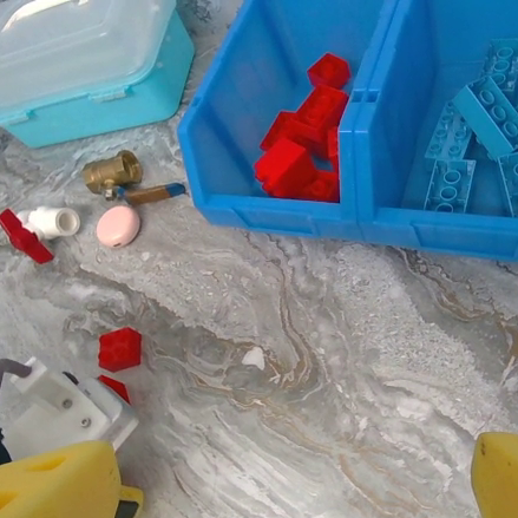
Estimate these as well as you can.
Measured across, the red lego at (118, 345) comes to 4 cm.
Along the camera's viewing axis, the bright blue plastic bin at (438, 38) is 42 cm out.
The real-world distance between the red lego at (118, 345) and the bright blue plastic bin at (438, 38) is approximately 41 cm.
